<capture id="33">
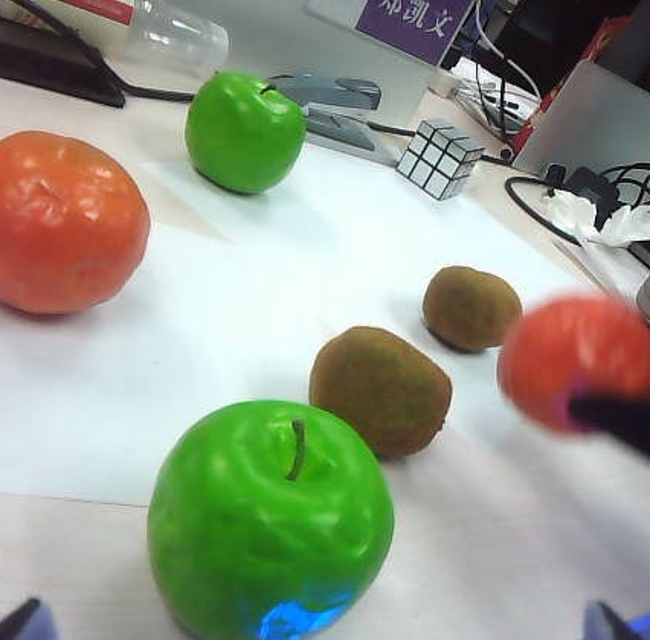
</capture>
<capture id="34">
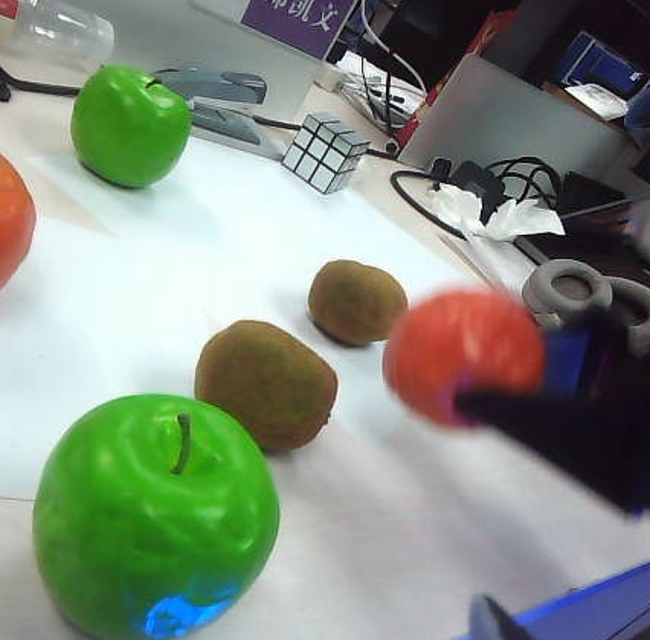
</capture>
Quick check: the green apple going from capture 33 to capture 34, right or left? Left
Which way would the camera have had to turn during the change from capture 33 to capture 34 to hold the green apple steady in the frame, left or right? Left
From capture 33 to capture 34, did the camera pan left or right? Right
